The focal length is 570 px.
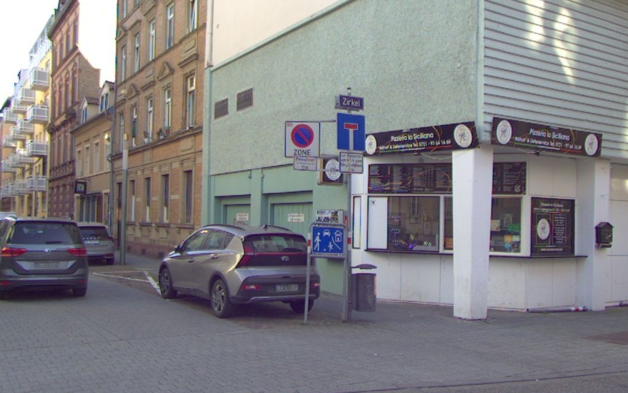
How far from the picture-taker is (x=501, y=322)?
9576 millimetres

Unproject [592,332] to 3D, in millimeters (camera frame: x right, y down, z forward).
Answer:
(4188, 1972, 8965)

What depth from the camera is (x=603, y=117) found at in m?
11.7

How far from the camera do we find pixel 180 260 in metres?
10.5

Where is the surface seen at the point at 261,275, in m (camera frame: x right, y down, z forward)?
(-0.85, 1.21, 9.06)

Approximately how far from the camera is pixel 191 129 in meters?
19.8

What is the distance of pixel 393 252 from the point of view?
11954 millimetres

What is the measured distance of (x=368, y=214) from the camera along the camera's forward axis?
479 inches

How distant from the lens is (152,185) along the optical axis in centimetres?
2335

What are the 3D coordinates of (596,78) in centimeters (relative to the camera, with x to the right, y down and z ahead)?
(544, -219, 1161)

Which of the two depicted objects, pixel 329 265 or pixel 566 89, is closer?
pixel 566 89

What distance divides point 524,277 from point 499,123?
315 centimetres

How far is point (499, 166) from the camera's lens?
1141 cm

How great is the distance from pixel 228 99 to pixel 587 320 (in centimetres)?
1151

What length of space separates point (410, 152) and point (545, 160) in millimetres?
2611

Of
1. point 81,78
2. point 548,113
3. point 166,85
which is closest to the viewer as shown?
point 548,113

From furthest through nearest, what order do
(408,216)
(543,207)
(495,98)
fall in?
(408,216) > (543,207) > (495,98)

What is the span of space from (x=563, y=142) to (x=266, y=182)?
7.44 m

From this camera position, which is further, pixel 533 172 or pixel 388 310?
pixel 533 172

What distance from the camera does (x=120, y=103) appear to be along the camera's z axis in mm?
27640

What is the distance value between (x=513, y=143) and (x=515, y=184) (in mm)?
1365

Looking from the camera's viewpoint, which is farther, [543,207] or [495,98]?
[543,207]

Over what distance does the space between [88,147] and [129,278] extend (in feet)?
70.1
